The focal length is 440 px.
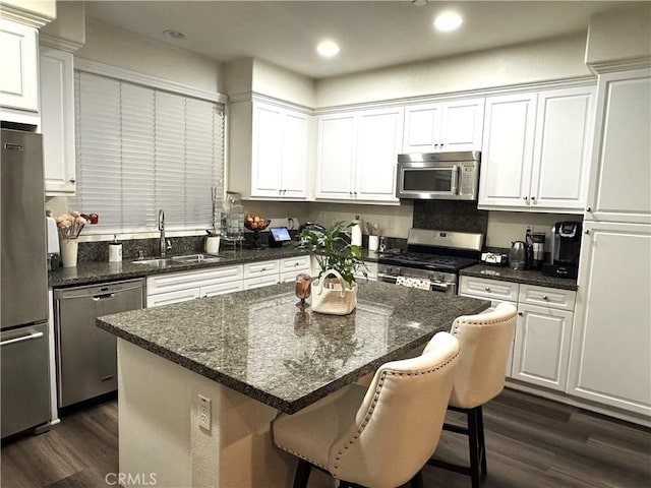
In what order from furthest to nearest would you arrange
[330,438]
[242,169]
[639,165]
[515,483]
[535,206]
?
[242,169], [535,206], [639,165], [515,483], [330,438]

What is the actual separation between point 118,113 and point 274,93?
1.43m

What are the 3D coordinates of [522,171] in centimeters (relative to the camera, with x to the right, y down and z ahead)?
(159, -59, 354)

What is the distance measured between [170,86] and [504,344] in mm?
3398

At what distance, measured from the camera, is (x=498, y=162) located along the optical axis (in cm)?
365

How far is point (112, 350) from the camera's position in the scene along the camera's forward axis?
2.96 m

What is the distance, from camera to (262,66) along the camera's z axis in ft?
13.5

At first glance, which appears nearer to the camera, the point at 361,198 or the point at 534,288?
the point at 534,288

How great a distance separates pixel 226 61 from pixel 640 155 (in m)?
3.47

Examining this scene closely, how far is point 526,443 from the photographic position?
8.75 ft

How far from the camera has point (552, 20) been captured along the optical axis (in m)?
3.01

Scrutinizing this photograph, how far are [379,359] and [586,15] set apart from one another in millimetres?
2813

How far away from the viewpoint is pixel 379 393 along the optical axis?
1.26 m

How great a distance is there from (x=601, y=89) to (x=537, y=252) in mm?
1330

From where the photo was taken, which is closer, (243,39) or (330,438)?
(330,438)

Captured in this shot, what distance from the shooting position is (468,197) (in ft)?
12.3

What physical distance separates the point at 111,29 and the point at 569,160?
3.65 metres

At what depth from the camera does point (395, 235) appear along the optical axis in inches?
183

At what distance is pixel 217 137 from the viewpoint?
4.32 metres

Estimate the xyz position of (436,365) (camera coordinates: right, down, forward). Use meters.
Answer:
(0.33, 0.36, 1.29)

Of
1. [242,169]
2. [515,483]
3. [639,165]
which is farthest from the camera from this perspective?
[242,169]

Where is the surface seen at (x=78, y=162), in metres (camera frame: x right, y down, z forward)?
(-1.88, -0.62, 3.35)
